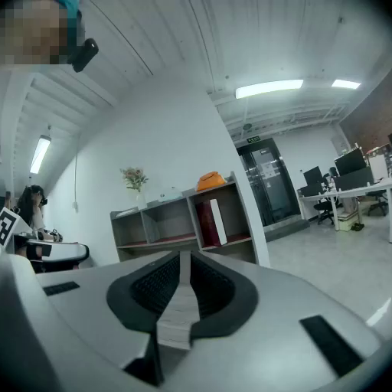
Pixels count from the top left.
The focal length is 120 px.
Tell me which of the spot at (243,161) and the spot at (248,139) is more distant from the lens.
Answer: The spot at (243,161).
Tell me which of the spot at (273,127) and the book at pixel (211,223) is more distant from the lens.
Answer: The spot at (273,127).
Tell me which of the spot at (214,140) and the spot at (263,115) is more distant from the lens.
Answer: The spot at (263,115).
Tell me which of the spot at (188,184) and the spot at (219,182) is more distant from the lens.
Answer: The spot at (188,184).
